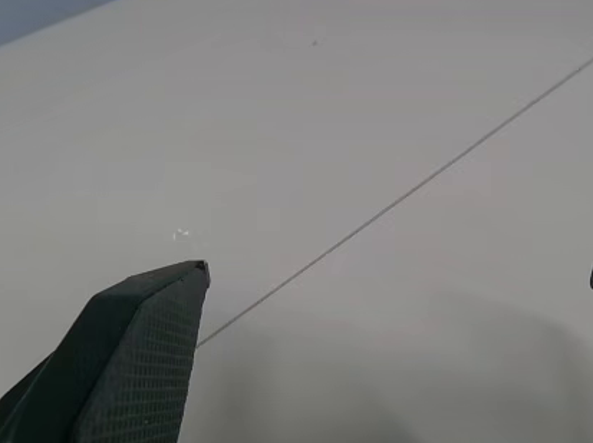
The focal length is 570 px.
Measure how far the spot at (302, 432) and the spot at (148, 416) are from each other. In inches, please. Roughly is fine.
2
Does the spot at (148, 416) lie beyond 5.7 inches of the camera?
No.
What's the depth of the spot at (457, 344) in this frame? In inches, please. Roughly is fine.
5
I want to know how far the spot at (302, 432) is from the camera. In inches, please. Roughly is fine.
5
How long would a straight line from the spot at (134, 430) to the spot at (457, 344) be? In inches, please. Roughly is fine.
3
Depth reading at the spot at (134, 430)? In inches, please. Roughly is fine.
3
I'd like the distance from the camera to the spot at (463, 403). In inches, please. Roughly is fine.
5
